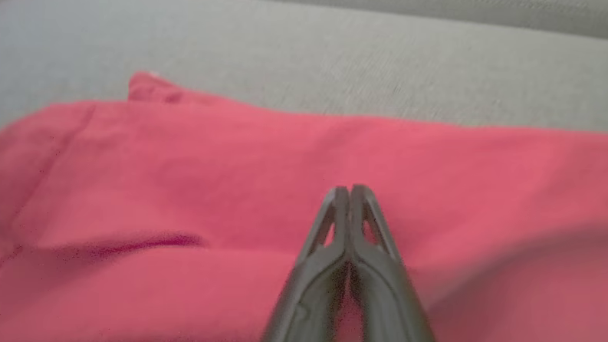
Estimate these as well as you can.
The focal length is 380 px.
Camera distance of the point at (x=486, y=16) in cm? Number only.
41.7
I want to know how far the point at (x=266, y=240) is from the camera. [cm] Number only.
11.6
what depth is the point at (x=571, y=41) at
[cm] Number only.
24.7
Estimate, in the real 3D scene, the distance from the point at (x=266, y=240) to the point at (x=484, y=18). [cm] Number only.
42.5
How much distance separates the camera from the point at (x=68, y=140) in cm? Number only.
14.3
